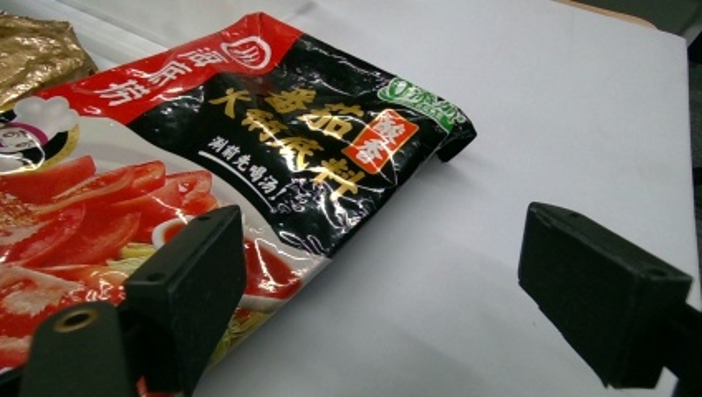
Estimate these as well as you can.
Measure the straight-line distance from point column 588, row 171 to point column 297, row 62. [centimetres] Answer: Approximately 16.1 cm
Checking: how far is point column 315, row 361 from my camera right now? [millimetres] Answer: Approximately 119 mm
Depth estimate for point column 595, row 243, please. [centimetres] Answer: Approximately 7.2 cm
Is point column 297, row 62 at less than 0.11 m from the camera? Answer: No
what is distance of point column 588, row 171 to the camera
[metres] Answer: Approximately 0.186 m
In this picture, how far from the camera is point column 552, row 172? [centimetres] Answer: Approximately 18.4 cm
